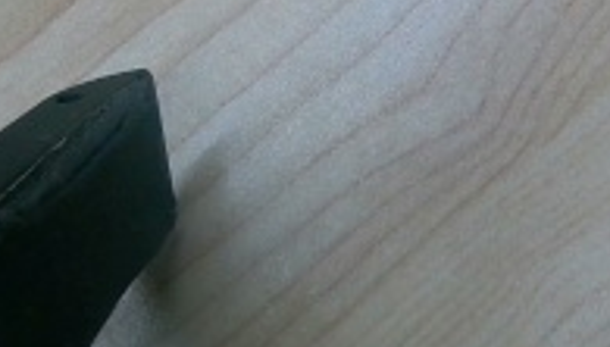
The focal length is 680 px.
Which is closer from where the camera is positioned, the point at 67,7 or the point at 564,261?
the point at 564,261

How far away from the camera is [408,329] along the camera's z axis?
0.09 metres

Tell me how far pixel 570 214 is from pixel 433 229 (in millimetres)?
20

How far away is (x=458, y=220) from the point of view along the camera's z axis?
0.09 metres

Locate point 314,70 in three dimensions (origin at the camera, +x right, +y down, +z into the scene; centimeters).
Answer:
(0.2, -1.6, 10.5)

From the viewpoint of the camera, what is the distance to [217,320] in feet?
0.32

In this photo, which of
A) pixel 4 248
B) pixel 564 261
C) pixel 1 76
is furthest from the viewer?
pixel 1 76

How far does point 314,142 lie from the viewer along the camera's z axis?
10.2 centimetres

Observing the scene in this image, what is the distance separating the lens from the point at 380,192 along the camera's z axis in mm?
98

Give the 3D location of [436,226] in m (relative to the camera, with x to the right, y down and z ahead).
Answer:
(0.018, 0.007, 0.095)

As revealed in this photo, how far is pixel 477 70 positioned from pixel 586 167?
22mm

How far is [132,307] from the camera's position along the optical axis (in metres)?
0.10

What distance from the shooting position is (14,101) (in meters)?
0.11

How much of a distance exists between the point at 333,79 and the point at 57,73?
4.3cm

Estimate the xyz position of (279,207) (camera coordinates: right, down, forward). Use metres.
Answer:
(-0.003, 0.005, 0.100)

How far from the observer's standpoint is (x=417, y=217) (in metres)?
0.10

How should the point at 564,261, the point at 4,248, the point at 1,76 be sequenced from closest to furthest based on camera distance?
1. the point at 4,248
2. the point at 564,261
3. the point at 1,76

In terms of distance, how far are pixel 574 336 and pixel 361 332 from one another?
2.8 centimetres

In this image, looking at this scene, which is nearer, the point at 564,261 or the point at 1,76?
the point at 564,261

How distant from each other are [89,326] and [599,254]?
0.06m

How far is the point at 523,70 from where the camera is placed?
9.8cm
